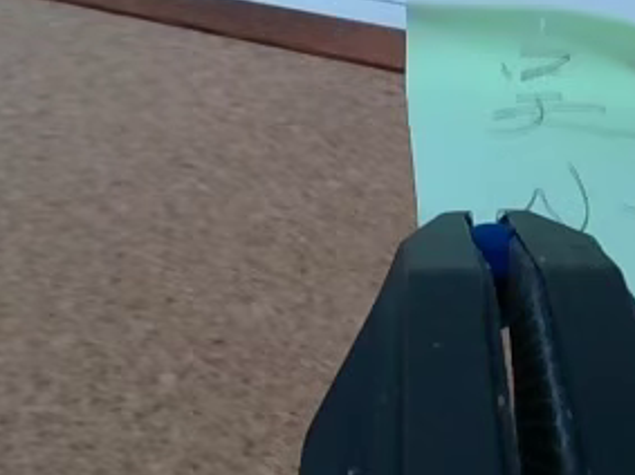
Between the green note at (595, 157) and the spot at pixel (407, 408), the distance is 0.079 metres.
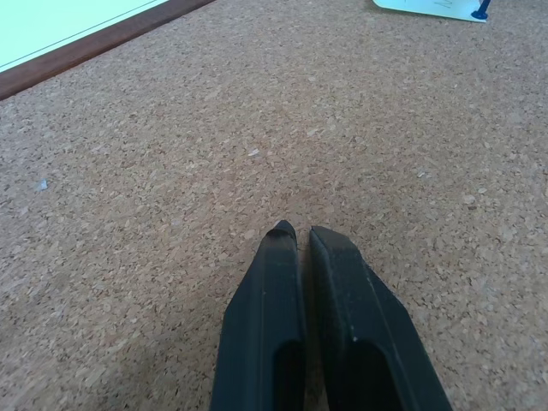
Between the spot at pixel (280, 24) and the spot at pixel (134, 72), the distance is 0.083 metres.
